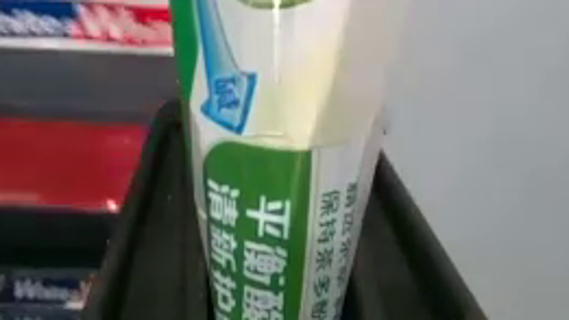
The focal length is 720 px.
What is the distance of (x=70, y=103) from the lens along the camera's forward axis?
1.022ft

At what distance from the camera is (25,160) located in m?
0.314

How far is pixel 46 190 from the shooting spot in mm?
320

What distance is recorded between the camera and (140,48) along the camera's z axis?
330mm

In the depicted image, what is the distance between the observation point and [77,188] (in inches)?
12.59
